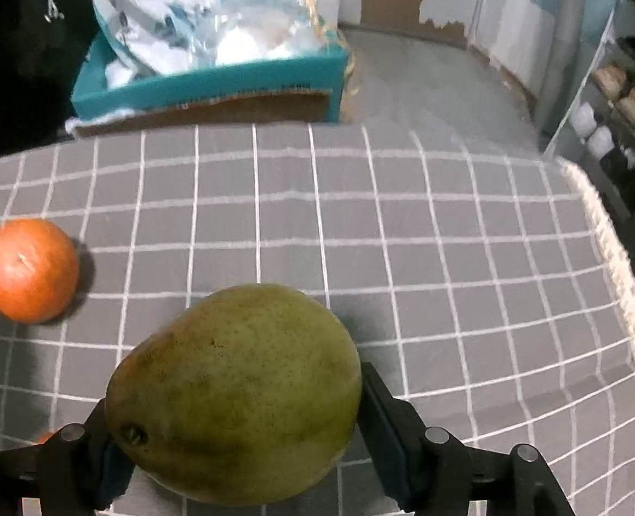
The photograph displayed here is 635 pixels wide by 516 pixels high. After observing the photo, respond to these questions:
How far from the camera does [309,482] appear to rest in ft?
0.249

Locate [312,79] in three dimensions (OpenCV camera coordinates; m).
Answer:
(0.002, -0.224, 0.385)

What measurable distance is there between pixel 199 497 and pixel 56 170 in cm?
25.8

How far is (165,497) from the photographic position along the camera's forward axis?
4.96 inches

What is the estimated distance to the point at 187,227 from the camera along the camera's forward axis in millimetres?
204

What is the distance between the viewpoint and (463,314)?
0.657 feet

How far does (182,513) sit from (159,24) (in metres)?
0.507

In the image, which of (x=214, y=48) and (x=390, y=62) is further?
(x=390, y=62)

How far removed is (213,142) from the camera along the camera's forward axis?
22.0 centimetres

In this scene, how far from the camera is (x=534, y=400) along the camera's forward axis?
0.560 ft

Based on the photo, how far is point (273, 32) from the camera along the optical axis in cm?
37.1

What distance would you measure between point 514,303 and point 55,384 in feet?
0.978

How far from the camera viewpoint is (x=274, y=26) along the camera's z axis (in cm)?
36.5

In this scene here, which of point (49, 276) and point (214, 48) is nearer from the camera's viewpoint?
point (49, 276)

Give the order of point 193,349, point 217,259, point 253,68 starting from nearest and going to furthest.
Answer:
point 193,349 → point 217,259 → point 253,68

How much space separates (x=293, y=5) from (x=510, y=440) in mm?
462

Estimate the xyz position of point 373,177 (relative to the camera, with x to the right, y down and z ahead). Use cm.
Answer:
(4.0, -5.5, 22.9)

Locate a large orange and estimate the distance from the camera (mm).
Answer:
(29, 268), 125 mm
